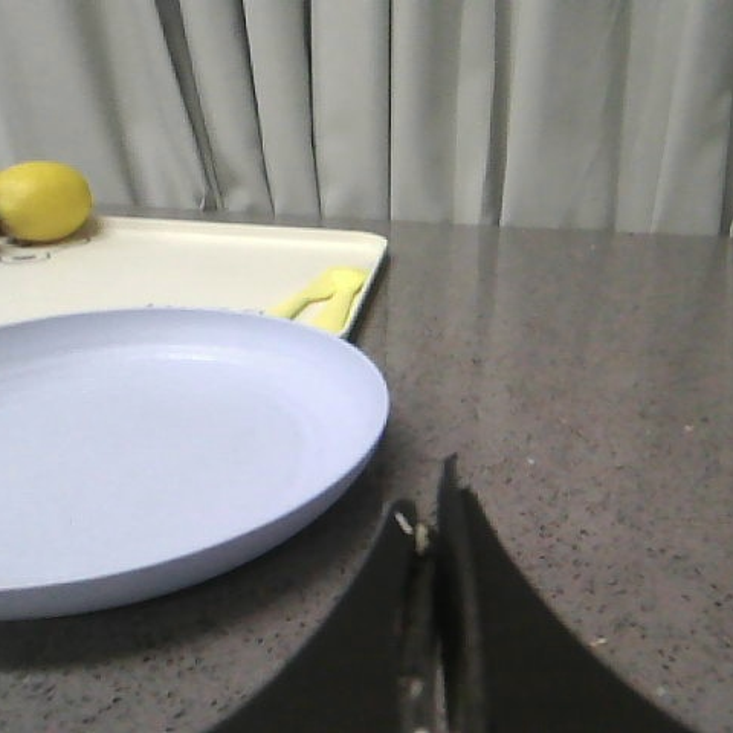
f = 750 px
**Advance the TCP 10 in along its approach direction: would it remain short of the plate at x=127, y=454? Return a boolean.**
False

**The plate at x=127, y=454 sideways from the fingers: how far? A rough figure will do.**
5 in to the left

